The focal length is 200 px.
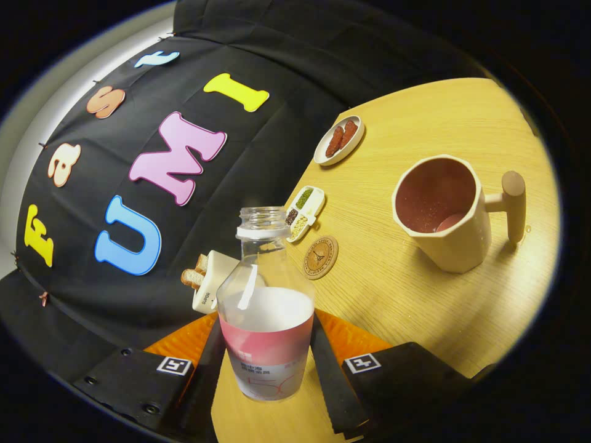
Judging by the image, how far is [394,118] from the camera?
450 mm

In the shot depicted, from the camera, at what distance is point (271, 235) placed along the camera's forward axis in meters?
0.11

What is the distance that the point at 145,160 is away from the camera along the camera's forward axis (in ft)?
1.75

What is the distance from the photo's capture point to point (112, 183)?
1.607 feet

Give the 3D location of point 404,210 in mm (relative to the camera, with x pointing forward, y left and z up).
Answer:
(172, -103, 13)

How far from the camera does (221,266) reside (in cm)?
39.5

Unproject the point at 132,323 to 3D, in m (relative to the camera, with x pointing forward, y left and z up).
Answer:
(0.533, 0.676, -0.501)

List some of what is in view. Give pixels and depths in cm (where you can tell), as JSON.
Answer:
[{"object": "uncapped clear bottle", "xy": [266, 307]}, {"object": "handled cup", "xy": [443, 212], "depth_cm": 18.8}, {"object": "wooden table", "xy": [425, 289], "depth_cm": 19.9}, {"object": "round coaster", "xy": [321, 257], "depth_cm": 39.2}]

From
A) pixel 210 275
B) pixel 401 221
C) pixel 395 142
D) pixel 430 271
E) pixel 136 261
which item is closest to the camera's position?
pixel 401 221

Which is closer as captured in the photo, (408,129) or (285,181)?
(408,129)

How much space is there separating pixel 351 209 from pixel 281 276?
34.5 cm

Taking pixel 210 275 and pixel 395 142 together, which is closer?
pixel 210 275

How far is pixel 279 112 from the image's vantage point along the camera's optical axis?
28.06 inches

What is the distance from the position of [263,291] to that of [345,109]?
105.1 centimetres

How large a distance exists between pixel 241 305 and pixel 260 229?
49mm

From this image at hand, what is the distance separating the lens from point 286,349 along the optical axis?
0.316 feet

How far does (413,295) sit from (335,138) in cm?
60.0

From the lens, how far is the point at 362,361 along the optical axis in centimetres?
6.7
